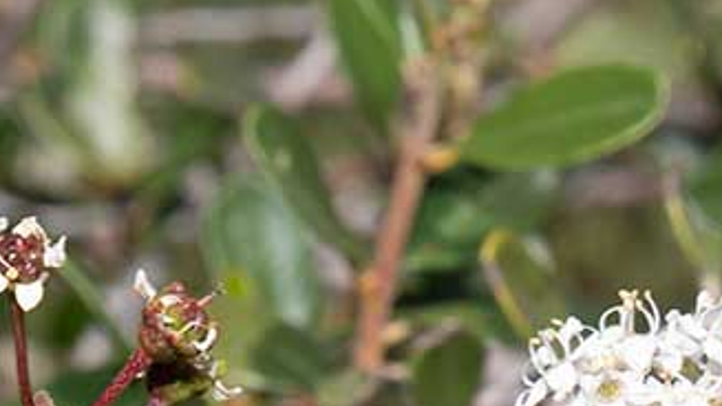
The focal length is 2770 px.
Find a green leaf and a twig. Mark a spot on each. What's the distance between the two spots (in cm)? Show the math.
Green leaf: pixel (568, 118), depth ≈ 13.3 cm
Twig: pixel (396, 219), depth ≈ 13.5 cm
Gap across the image ≈ 0.9 cm
Depth gap = 13.5 - 13.3 = 0.2 cm
Straight-line distance = √(gap across the image² + depth gap²) = √(0.9² + 0.2²) = 0.9 cm
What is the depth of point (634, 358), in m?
0.11
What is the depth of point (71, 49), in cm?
16.1
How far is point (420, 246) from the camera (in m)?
0.14
